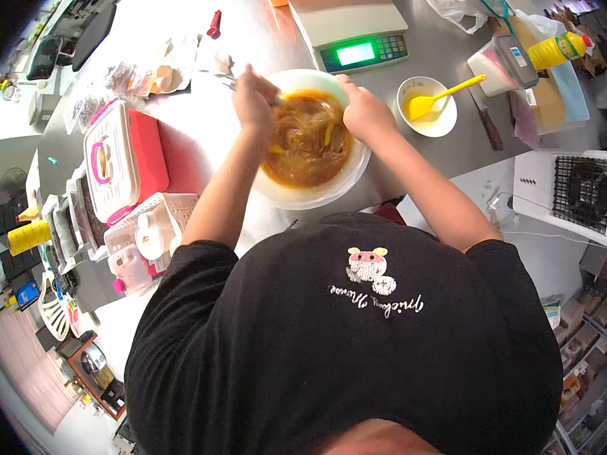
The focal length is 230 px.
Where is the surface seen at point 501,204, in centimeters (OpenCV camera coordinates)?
(136.6, -17.4, 117.5)

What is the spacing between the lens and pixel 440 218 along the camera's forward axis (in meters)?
0.27

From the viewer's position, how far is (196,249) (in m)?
0.28

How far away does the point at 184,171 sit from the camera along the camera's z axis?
51.3 centimetres

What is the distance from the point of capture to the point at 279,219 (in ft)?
1.63

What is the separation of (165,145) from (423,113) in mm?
602

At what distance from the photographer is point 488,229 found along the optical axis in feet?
0.75

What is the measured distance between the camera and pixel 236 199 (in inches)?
12.08

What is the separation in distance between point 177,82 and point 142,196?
0.30 meters

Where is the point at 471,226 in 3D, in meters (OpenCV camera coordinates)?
(0.210, -0.003, 0.237)

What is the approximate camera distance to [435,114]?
390 mm

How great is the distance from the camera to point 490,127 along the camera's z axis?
0.39 metres

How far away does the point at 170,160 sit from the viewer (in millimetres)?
500

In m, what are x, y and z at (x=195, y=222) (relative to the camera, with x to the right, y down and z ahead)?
(-0.152, -0.008, 0.304)

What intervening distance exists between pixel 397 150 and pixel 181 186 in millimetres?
487
